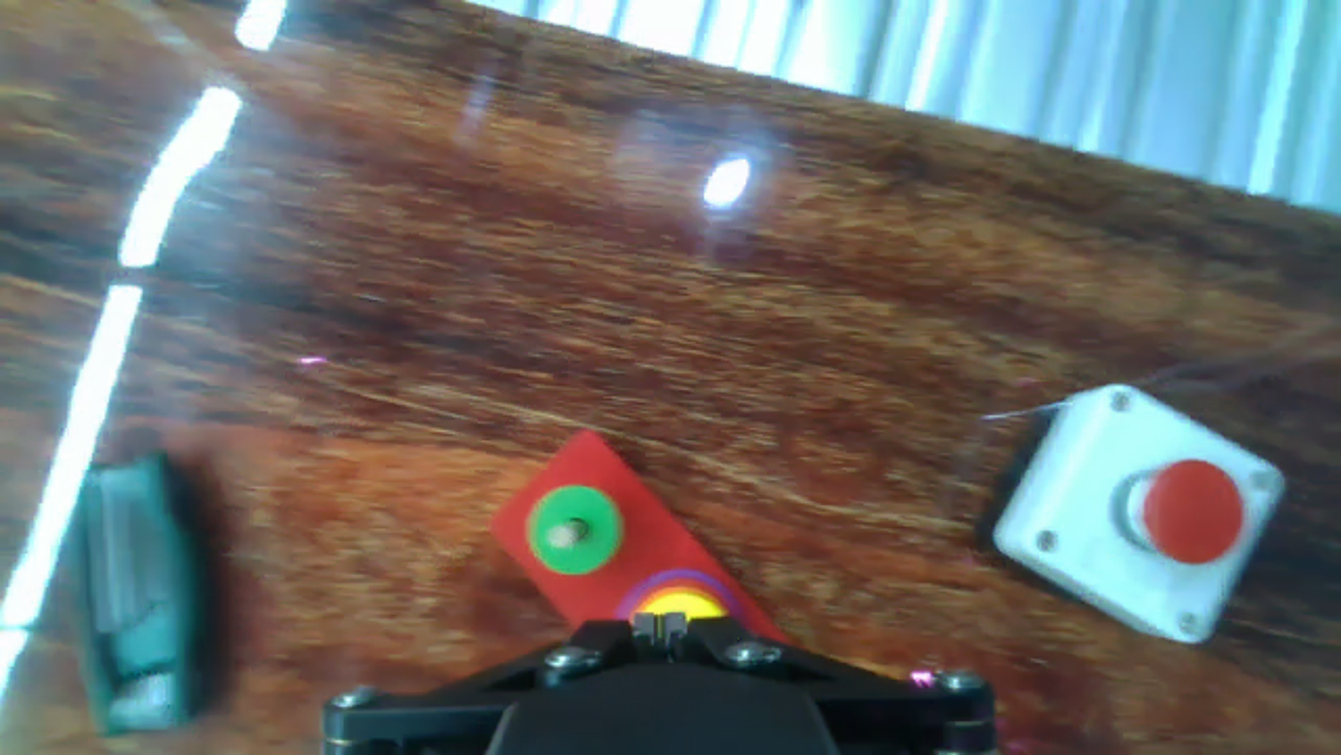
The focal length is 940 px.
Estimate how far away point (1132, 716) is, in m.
0.41
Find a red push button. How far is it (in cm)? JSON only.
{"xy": [1195, 502], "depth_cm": 34.1}
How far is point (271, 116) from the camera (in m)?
0.40
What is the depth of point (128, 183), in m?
0.39
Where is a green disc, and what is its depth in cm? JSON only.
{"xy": [575, 527], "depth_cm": 35.2}
